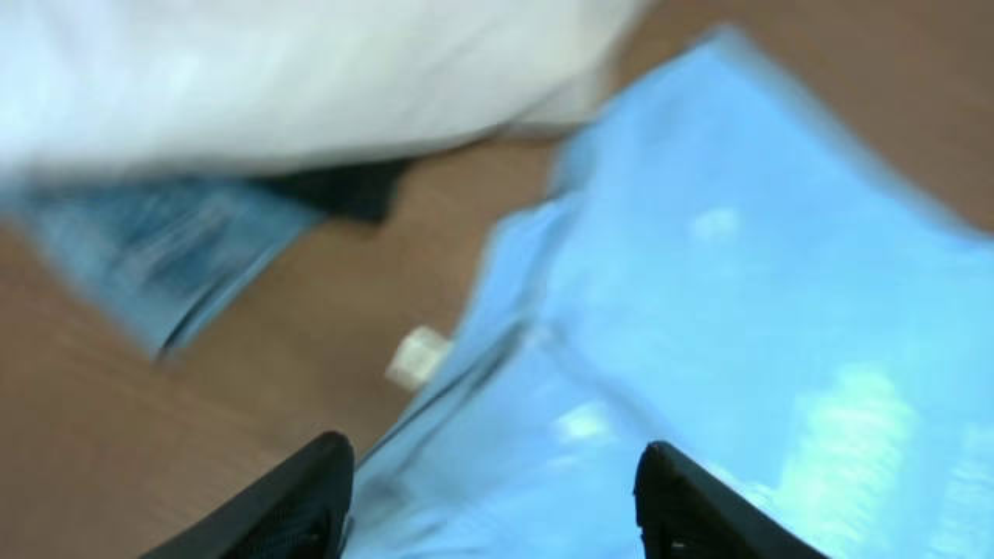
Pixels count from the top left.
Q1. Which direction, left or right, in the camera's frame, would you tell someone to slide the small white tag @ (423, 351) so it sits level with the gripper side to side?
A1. Right

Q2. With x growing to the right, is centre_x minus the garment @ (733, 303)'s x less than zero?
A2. Yes

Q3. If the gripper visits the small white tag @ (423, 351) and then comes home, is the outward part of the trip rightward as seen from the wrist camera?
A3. No

